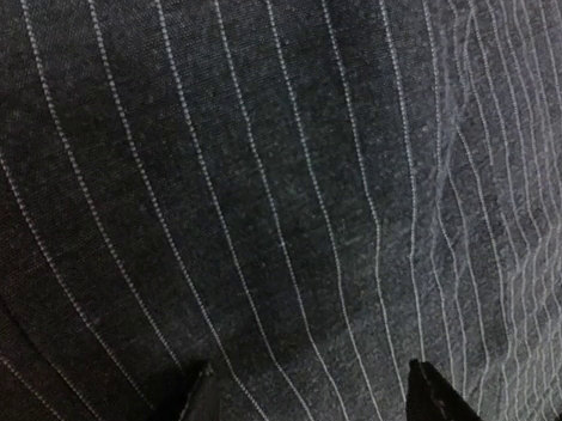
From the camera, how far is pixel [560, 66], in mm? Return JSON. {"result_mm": 166}
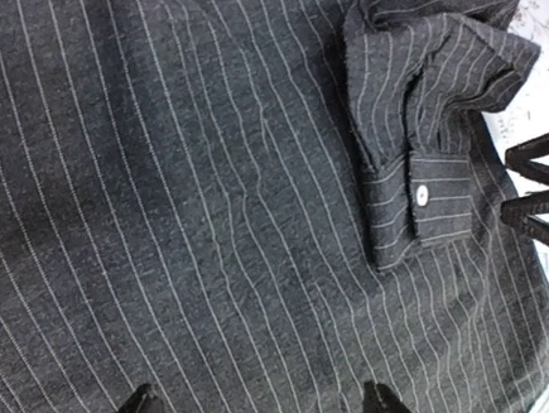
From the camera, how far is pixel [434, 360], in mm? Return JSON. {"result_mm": 259}
